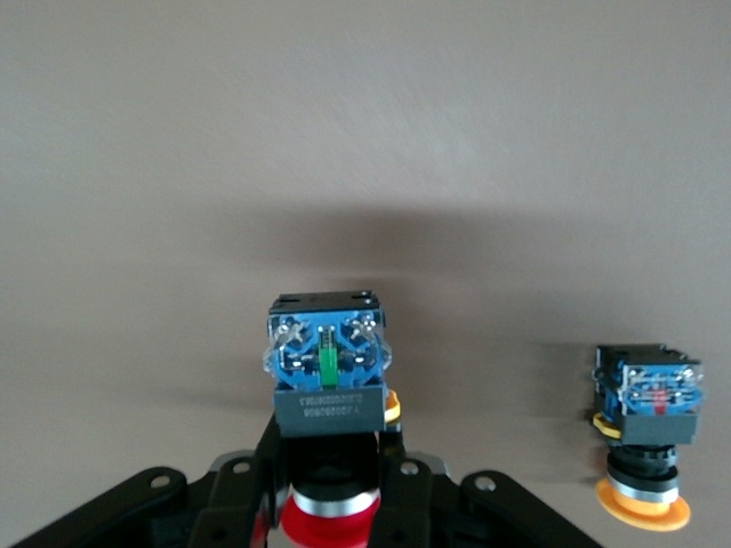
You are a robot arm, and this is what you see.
Has the surface at (161, 312) got more than 0.5 m of space between it and the camera?
=> no
What is the depth value of the button @ (328, 377) in metres?
=> roughly 0.130 m
what is distance of the surface at (487, 407) to the camera
(in metres)
=> roughly 0.227 m
From the camera, how far is the surface at (376, 489) in metres?
=> roughly 0.141 m
please estimate depth for the surface at (500, 209)
(in metres)
=> roughly 0.207 m
distance from camera to the surface at (689, 169) in metres?
=> roughly 0.198 m
